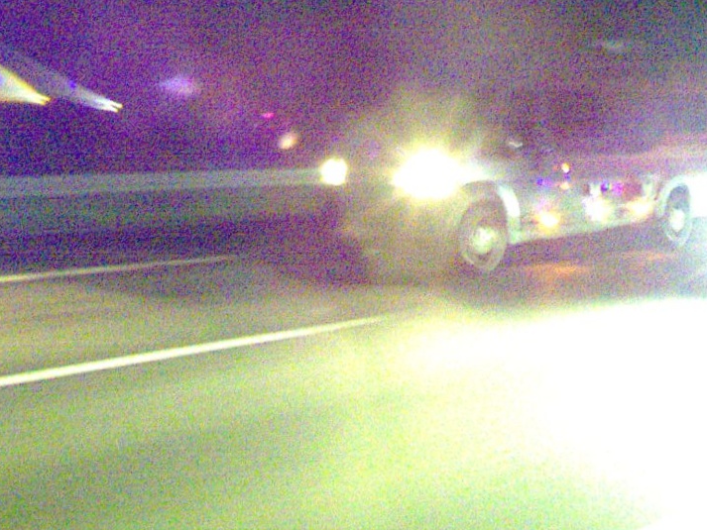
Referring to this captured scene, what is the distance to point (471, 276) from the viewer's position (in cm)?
1022

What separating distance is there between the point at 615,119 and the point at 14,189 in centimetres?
902

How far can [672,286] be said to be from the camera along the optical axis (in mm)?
9824

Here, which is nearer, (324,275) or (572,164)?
(324,275)

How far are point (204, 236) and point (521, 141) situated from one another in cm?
505

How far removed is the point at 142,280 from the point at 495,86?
4.55 metres

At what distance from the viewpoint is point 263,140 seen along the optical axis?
70.5 feet

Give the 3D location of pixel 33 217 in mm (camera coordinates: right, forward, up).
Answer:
(-4989, 15144, 694)

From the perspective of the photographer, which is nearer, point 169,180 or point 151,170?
point 169,180

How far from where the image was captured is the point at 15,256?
1155 centimetres

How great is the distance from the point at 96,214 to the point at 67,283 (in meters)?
6.50

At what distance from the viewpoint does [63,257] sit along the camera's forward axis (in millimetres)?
11652

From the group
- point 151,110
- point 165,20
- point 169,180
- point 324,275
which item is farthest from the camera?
point 165,20

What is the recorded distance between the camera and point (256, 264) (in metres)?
11.1

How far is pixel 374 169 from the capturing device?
11367mm

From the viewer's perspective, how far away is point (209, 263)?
1120cm

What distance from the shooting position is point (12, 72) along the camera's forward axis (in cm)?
1878

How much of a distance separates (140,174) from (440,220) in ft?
25.3

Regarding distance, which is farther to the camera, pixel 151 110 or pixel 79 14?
pixel 79 14

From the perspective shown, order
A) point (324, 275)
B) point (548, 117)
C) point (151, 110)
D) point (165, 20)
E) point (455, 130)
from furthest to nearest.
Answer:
point (165, 20)
point (151, 110)
point (455, 130)
point (548, 117)
point (324, 275)

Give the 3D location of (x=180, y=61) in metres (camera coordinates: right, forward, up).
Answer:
(-3.59, 19.97, 4.03)

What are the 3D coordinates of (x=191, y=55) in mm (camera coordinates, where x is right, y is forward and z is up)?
(-3358, 19970, 4156)

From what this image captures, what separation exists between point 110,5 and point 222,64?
385 centimetres
